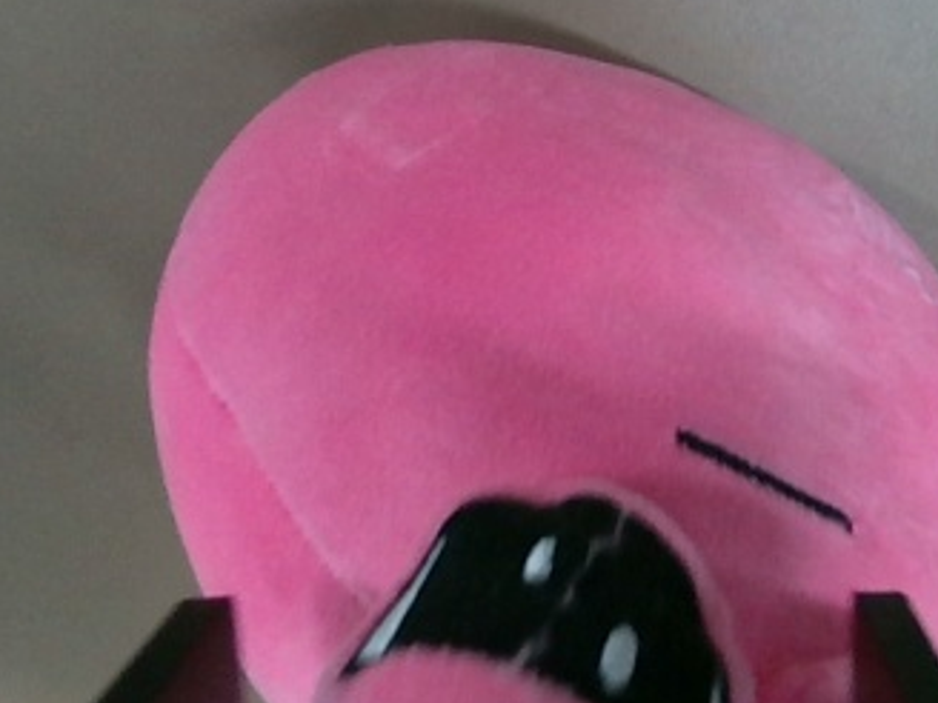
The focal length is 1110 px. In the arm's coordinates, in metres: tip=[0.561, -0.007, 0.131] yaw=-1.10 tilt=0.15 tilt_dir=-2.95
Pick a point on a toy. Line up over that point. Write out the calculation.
Toy: at (564, 392)
Where the gripper would land: (592, 326)
Offset right in the picture ≈ 0.000 m
Offset up in the picture ≈ 0.019 m (measured in the arm's xy plane; from this camera angle, the point appears below the landing spot)
Picture right, in the arm's axes = (cos(yaw), sin(yaw)) = (cos(-1.10), sin(-1.10)) = (0.454, -0.891)
Picture up, in the arm's axes = (-sin(yaw), cos(yaw)) = (0.891, 0.454)
Move = offset right × picture right + offset up × picture up = 0.000 × (0.454, -0.891) + 0.019 × (0.891, 0.454) = (0.017, 0.009) m
Target = tip + move = (0.561, -0.007) + (0.017, 0.009) = (0.578, 0.002) m
Distance to move = √(0.017² + 0.009²) = 0.019 m
Lined up before moving (within 0.02 m)? 0.019 < 0.02, so yes
